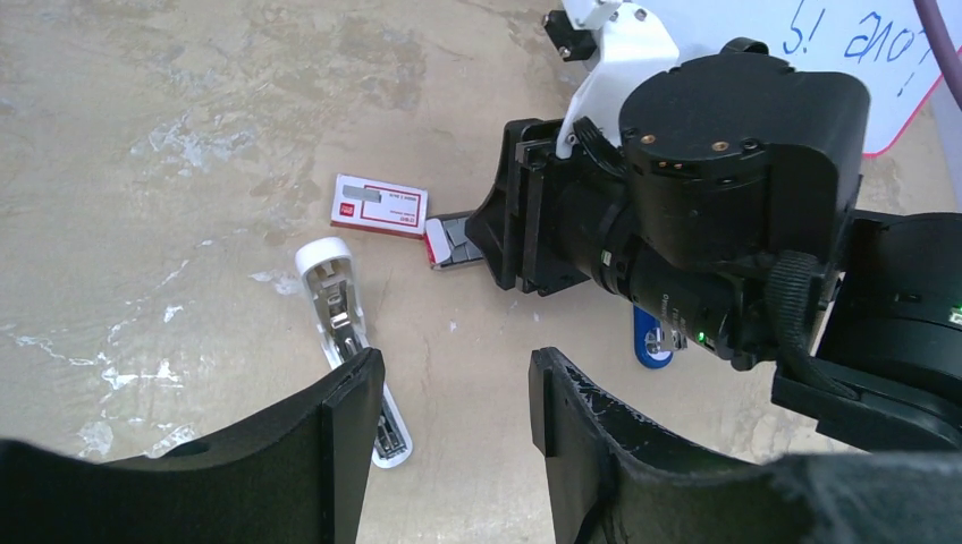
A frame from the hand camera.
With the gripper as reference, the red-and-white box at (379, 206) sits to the left.
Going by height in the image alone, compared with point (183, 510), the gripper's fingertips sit higher.
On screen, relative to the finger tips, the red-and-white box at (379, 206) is higher.
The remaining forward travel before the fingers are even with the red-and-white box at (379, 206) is 20 cm.
